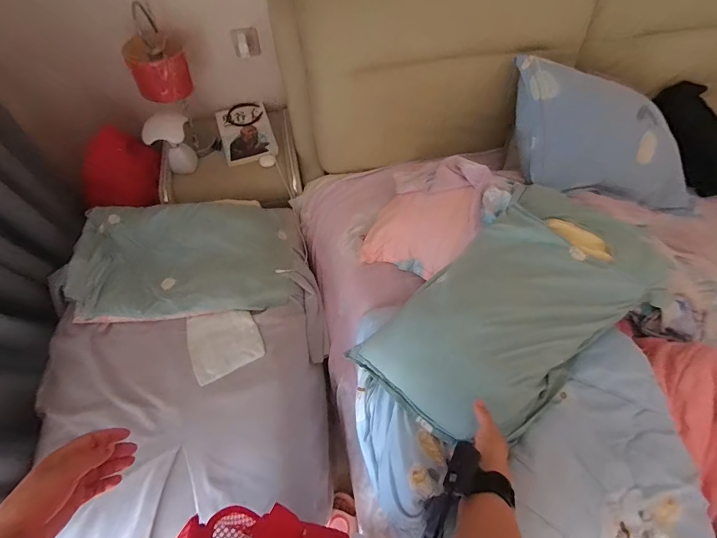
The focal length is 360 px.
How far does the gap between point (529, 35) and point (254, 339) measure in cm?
135.3

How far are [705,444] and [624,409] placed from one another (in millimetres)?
248

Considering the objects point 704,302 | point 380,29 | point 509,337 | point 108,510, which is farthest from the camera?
point 380,29

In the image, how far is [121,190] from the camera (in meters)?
1.21

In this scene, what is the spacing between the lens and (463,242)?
101.1 centimetres

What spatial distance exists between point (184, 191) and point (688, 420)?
61.59 inches

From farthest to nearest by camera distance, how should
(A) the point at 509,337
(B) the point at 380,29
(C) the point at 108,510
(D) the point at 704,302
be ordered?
(B) the point at 380,29 → (D) the point at 704,302 → (C) the point at 108,510 → (A) the point at 509,337

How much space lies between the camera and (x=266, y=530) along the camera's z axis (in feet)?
1.36

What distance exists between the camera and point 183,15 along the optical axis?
1.19 meters

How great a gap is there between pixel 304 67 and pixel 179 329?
90.9cm

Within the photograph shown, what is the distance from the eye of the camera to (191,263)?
3.486 ft

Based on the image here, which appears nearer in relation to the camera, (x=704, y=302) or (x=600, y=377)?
(x=600, y=377)

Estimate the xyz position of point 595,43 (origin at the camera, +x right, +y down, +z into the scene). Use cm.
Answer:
(87.4, -83.2, 132.9)

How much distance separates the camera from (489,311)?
746mm

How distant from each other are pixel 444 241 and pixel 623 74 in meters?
1.04

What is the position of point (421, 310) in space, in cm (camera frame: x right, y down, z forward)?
(14.2, 9.4, 81.9)

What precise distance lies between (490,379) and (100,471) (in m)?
0.64

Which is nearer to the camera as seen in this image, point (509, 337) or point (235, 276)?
point (509, 337)

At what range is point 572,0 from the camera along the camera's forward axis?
1.18 meters

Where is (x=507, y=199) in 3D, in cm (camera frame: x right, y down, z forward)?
(41.2, -19.1, 99.4)

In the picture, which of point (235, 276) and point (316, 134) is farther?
point (316, 134)

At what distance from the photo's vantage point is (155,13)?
112.3 centimetres

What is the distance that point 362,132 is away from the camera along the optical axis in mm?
1360
